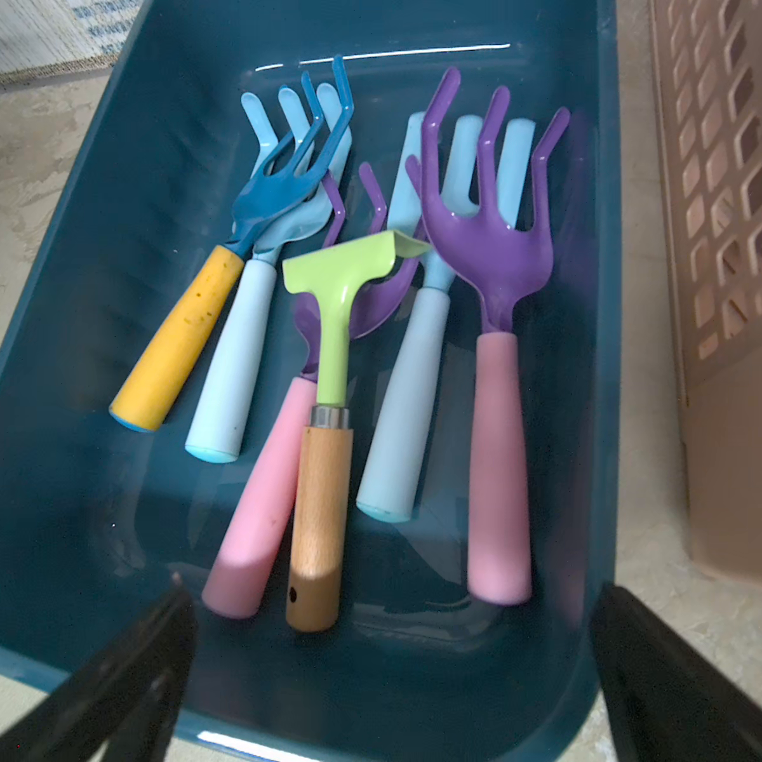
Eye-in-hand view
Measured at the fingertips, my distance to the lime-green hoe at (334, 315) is 5.1 in.
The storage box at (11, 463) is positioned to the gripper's left.
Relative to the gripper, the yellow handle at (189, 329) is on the left.
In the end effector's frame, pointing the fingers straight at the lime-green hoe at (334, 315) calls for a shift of 1.2 in to the left and 1.0 in up.
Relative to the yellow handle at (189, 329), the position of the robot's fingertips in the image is lower.
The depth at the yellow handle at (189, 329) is 9.2 in.
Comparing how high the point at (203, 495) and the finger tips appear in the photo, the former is higher.
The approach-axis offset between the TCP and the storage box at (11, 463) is 3.5 in.
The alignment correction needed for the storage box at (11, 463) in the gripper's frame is 6.7 in to the left and 1.0 in down.
